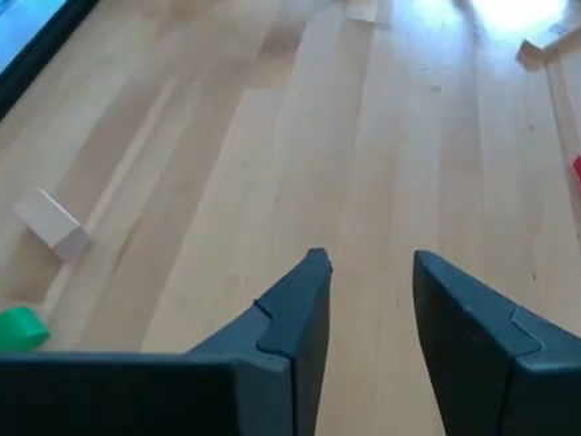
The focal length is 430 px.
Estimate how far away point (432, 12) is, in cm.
64.3
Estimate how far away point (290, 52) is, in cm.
56.5
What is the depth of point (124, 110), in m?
0.485
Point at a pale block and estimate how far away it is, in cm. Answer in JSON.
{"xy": [48, 218], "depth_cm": 36.8}
